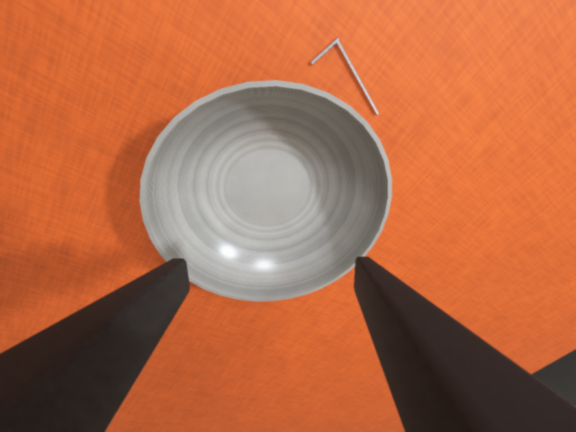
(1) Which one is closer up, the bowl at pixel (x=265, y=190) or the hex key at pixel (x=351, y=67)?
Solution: The hex key sits closer.
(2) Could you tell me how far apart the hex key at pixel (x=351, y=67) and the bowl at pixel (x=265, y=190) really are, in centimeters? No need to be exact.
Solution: It's about 12 cm.
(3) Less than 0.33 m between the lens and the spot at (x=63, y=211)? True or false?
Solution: true
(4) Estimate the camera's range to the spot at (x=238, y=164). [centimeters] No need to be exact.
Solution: About 22 cm.
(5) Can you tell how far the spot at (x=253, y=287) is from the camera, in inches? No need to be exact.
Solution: Roughly 10 in from the viewpoint.
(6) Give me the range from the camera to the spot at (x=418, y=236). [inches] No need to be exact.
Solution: That's 12 in.
